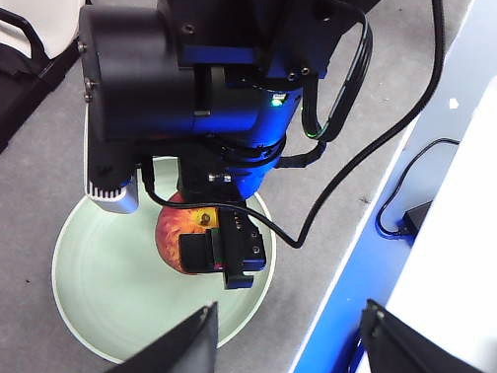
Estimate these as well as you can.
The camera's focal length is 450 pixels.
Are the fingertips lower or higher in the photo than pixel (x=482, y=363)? higher
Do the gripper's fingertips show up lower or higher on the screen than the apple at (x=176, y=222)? lower
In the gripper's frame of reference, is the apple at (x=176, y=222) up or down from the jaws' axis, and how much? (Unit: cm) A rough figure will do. down 5
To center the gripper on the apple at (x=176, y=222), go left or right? left
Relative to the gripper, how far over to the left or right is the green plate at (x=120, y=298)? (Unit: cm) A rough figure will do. left 16
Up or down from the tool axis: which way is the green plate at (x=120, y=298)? down
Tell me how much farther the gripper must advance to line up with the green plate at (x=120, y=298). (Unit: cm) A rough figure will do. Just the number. 25
